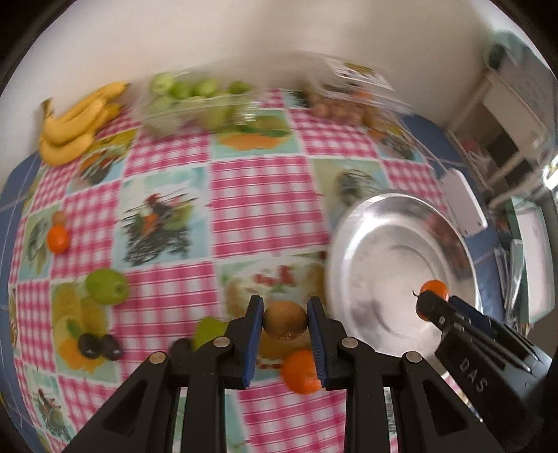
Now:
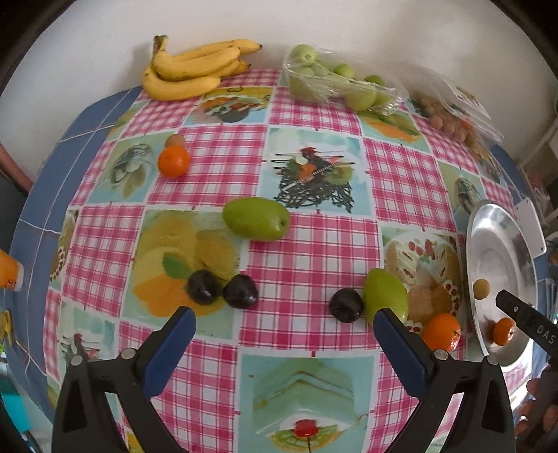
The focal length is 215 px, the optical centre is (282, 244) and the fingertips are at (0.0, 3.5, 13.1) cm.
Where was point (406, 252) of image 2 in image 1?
[250, 287]
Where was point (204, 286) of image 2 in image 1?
[87, 347]
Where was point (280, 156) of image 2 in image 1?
[130, 213]
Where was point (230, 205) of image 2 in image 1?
[91, 275]
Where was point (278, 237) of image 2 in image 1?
[124, 299]
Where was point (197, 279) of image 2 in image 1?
[80, 343]
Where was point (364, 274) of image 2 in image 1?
[201, 320]
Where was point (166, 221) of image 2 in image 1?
[63, 293]
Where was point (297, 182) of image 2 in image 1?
[142, 236]
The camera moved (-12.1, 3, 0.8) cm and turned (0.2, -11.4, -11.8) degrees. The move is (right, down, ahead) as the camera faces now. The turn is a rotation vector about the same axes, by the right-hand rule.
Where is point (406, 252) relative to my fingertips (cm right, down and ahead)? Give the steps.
In image 1: (250, 287)
Lens distortion: too large to triangulate
Depth by eye ≈ 19.0 cm
Right of the camera ≈ 12.4 cm
Down from the camera ≈ 0.8 cm
Offset = (right, down, depth) - fingertips = (12.4, 0.8, 19.0) - (0.0, 3.5, 13.1) = (12.4, -2.7, 5.9) cm
Is that point where the fingertips would close? no
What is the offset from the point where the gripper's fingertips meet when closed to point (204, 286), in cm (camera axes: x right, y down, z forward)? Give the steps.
In image 1: (87, 347)
Lens distortion: too large to triangulate
Depth by eye ≈ 15.1 cm
Right of the camera ≈ -5.8 cm
Down from the camera ≈ 3.2 cm
Offset = (right, down, depth) - fingertips = (-5.8, 3.2, 15.1) - (0.0, 3.5, 13.1) = (-5.8, -0.3, 2.0) cm
Is that point where the fingertips would close? no
